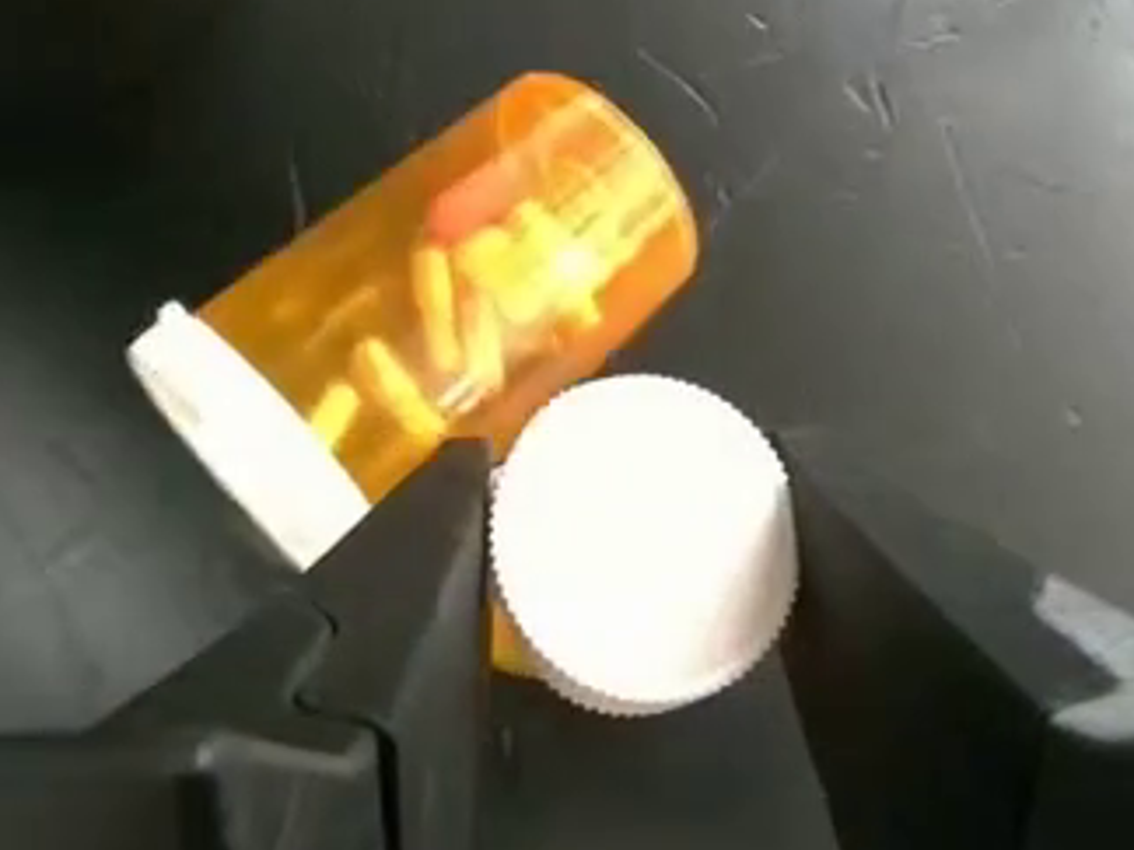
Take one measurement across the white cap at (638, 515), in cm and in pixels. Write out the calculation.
Real size ≈ 2.4 cm
Edge pixels: (616, 380), (671, 708)
Apparent size = √((671 - 616)² + (708 - 380)²) = 333 px
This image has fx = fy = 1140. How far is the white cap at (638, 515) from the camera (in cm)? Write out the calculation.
Distance from the camera = focal length × real size / apparent size = 1140 × 2.4 / 333 = 8.2 cm
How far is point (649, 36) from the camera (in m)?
0.206
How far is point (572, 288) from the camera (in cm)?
15.7
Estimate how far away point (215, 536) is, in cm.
16.3
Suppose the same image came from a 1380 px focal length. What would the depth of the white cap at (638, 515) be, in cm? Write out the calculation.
Distance from the camera = focal length × real size / apparent size = 1380 × 2.4 / 333 = 9.9 cm
